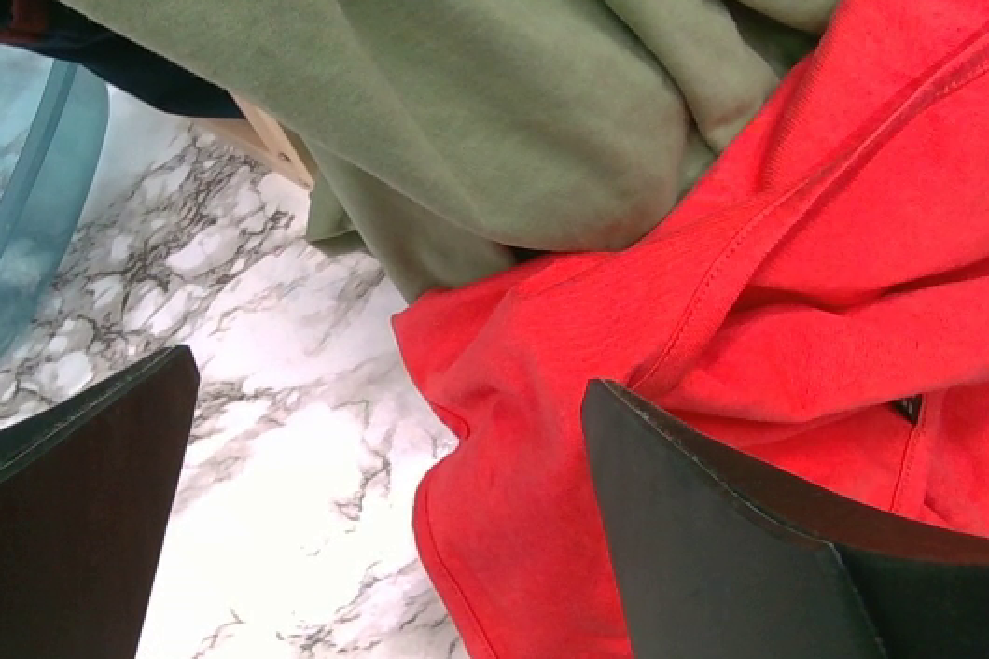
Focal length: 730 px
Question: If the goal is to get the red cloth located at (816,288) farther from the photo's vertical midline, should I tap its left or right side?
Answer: Left.

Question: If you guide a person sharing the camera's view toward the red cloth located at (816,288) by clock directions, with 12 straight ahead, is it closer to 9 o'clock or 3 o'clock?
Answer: 3 o'clock.

